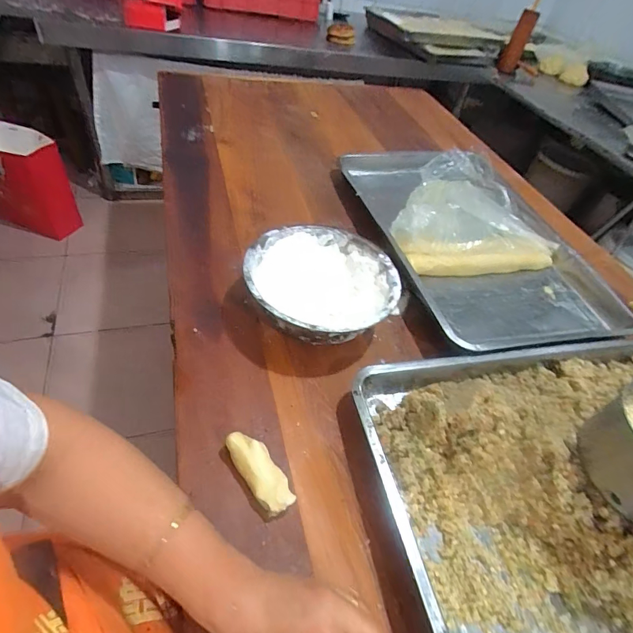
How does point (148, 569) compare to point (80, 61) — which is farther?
point (80, 61)

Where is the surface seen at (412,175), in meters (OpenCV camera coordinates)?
(0.233, -0.342, 0.947)

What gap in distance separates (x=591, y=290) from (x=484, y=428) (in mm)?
489

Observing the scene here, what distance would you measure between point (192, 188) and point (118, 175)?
1222 millimetres

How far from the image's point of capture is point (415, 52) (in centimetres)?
168.1

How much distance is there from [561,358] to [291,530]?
44.9 cm

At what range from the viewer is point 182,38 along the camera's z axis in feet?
4.348

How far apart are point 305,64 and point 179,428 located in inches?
62.68

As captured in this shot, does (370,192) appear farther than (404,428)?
Yes

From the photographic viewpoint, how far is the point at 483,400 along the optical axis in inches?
18.20

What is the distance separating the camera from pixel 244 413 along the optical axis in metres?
0.485

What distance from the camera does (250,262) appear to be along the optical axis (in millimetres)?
561

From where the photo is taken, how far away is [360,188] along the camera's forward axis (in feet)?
3.036

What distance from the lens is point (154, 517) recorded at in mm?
318

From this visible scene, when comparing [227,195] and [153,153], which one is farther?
[153,153]

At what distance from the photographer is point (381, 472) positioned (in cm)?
41.8

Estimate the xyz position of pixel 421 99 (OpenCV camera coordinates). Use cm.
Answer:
(38.1, -79.0, 142.1)

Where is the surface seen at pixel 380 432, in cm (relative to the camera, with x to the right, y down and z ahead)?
(7.8, 14.0, 47.4)

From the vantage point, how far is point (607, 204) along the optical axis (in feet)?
6.607

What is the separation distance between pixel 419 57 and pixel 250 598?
6.522ft

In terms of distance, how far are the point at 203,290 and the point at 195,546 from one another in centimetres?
38.8

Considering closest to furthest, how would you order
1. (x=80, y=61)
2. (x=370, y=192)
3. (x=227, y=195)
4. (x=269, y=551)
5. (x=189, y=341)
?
(x=269, y=551), (x=189, y=341), (x=227, y=195), (x=370, y=192), (x=80, y=61)

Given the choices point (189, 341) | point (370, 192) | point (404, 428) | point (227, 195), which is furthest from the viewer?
point (370, 192)
